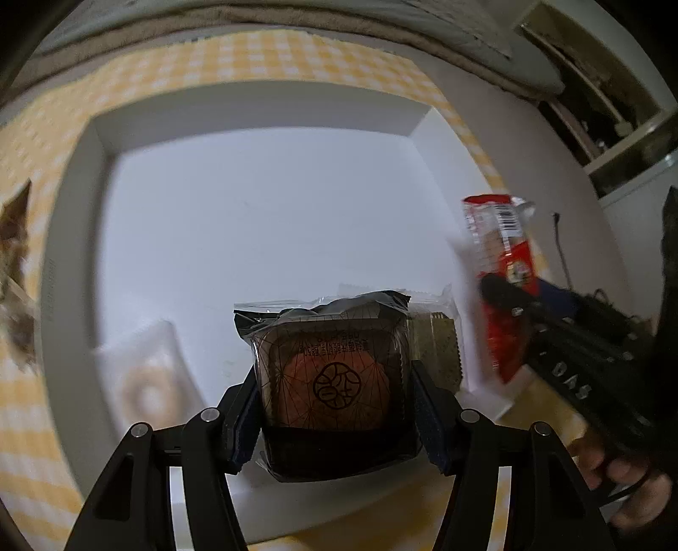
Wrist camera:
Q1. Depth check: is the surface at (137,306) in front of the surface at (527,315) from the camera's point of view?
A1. Yes.

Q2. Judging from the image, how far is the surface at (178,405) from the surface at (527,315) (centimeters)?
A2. 16.6

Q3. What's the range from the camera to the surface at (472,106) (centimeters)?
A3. 28.4

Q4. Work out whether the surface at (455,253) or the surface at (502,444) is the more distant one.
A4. surface at (455,253)

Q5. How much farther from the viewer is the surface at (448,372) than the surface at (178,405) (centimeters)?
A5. 3.0

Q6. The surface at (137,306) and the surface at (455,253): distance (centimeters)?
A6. 17.5

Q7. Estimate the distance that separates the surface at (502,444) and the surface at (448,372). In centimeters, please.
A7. 5.7

